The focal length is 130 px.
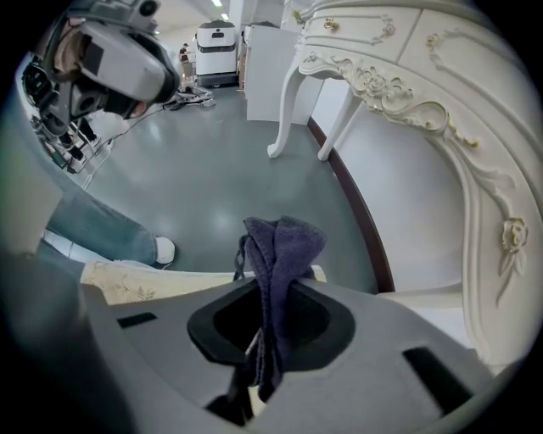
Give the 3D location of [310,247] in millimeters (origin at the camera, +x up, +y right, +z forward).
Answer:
(-28, 30, 98)

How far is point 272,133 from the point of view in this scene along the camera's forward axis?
0.94m

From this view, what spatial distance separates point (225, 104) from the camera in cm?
112.1

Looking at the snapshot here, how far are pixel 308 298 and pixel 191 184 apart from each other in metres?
0.77

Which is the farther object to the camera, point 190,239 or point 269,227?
point 190,239

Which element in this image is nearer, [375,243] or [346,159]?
[375,243]

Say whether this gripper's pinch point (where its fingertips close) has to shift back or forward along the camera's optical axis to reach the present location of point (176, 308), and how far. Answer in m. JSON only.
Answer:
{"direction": "back", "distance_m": 0.062}

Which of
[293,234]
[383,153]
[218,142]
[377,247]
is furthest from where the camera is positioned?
[218,142]

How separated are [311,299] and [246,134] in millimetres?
1086

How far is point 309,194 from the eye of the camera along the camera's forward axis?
71.8 centimetres

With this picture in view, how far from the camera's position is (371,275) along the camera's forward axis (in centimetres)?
54.5

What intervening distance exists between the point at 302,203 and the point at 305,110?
95.5 centimetres

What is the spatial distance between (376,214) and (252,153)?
832 mm

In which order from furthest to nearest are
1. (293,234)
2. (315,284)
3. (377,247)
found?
(377,247) → (293,234) → (315,284)

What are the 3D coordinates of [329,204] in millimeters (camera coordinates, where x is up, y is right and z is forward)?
(48, 333, 707)

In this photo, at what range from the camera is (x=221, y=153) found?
0.77 meters

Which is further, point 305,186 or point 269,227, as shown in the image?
point 305,186

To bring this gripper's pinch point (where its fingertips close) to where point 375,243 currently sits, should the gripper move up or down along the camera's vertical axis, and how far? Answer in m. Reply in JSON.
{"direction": "down", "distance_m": 0.109}

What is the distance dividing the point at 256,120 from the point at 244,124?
13.0cm

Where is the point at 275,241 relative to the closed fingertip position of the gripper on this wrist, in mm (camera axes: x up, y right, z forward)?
(29, 9, 1)

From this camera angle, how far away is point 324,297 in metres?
0.06

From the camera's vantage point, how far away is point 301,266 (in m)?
0.09

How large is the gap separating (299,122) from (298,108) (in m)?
0.14

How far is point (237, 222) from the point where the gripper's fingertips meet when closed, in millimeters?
503

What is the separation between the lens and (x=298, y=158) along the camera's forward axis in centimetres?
84.0

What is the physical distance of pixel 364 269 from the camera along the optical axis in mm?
556

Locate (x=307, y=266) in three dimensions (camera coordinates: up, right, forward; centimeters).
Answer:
(-4.2, 2.7, 9.4)
